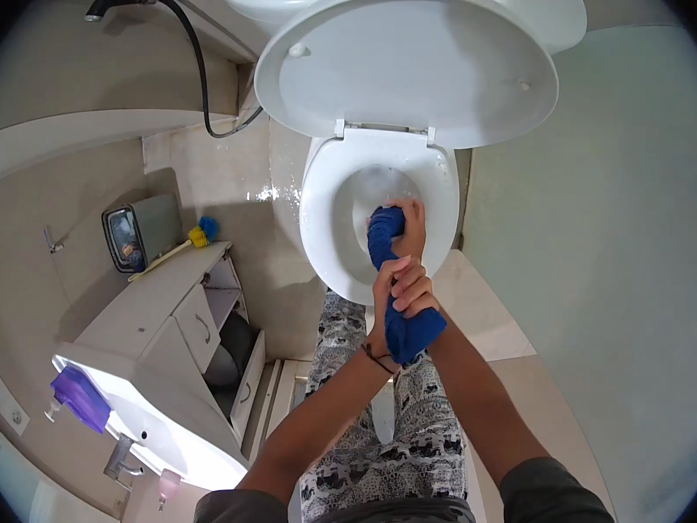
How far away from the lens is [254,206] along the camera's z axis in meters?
0.957

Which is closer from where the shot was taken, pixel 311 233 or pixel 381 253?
pixel 381 253

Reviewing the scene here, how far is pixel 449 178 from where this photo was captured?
0.525m

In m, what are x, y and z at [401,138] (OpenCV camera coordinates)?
(0.105, -0.245, 0.490)

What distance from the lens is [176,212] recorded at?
946 mm

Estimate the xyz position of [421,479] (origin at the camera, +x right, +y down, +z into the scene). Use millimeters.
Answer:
(142, 419, 378)

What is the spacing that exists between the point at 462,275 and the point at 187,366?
1056mm

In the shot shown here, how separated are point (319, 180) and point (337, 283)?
0.245 metres

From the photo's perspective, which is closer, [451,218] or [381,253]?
[381,253]

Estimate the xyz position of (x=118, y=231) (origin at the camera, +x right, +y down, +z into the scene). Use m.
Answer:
(-0.836, -0.118, 0.704)

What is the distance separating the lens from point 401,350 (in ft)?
0.966

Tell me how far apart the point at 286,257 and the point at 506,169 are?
0.860m

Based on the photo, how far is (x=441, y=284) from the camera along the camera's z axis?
1117 mm

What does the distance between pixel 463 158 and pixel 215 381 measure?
3.935ft

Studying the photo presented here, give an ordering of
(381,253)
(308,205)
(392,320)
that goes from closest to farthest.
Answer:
(392,320) < (381,253) < (308,205)

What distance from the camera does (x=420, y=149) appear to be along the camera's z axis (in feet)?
1.624

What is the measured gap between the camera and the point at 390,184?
723 mm

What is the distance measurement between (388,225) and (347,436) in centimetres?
45.1

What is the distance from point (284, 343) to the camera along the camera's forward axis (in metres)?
1.228

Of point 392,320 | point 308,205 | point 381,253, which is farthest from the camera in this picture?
point 308,205

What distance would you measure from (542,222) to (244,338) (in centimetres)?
119.0

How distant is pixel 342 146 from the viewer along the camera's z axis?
1.647 feet
